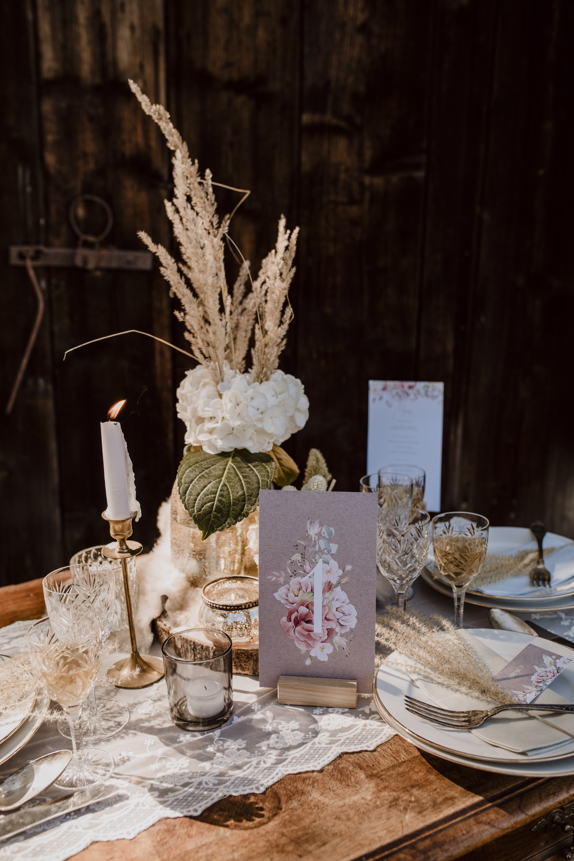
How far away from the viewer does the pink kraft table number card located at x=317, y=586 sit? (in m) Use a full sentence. The camera sees the pink kraft table number card located at x=317, y=586 at a depth of 0.645 meters.
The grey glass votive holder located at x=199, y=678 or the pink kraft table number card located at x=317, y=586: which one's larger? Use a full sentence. Comparing the grey glass votive holder located at x=199, y=678 with the pink kraft table number card located at x=317, y=586 by longest dimension, the larger is the pink kraft table number card.
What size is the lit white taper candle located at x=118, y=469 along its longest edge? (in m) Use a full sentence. Lengthwise, the lit white taper candle located at x=118, y=469 comes in at around 0.097 meters.
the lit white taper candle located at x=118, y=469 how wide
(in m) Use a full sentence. The true width of the lit white taper candle located at x=118, y=469 is 0.025 meters.
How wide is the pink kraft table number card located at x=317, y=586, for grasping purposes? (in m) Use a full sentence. The span of the pink kraft table number card located at x=317, y=586 from edge to edge is 0.098 meters.
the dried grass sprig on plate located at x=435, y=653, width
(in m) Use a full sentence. The real-world width of the dried grass sprig on plate located at x=435, y=653 is close to 0.050 meters.
